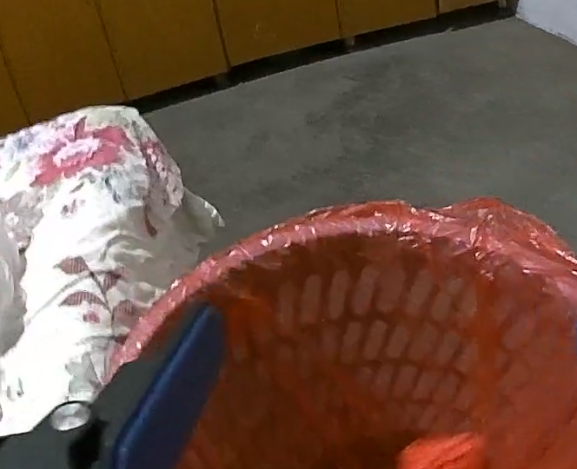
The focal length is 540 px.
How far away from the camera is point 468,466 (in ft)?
1.264

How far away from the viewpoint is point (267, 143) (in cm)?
149.6

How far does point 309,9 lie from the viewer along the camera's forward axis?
5.681 ft

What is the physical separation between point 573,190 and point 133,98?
1429mm

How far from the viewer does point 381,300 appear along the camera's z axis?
371 millimetres

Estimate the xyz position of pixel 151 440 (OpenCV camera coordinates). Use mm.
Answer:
(-23, 34, 82)

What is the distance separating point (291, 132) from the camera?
1517 mm

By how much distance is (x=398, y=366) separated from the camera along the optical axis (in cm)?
40.1

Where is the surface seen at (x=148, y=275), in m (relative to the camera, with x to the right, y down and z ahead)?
(-0.113, 0.034, 0.420)

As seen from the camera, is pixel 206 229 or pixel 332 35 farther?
pixel 332 35

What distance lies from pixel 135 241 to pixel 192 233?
165 mm

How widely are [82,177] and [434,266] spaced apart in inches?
12.96

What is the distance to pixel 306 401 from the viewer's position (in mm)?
402

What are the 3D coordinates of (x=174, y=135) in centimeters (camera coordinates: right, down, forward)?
(-36.7, -30.0, 165.6)

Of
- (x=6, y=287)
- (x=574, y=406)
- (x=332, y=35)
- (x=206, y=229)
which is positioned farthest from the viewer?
(x=332, y=35)

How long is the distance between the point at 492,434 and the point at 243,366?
19.4 cm

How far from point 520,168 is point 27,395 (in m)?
1.148

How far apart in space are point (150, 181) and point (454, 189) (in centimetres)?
82.5

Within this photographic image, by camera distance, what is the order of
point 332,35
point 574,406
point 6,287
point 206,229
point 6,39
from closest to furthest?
1. point 574,406
2. point 6,287
3. point 206,229
4. point 6,39
5. point 332,35

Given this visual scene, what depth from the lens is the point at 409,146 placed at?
52.64 inches

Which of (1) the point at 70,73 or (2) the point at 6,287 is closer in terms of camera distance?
(2) the point at 6,287

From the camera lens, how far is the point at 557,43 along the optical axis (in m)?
1.643

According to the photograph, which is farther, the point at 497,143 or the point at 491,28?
the point at 491,28
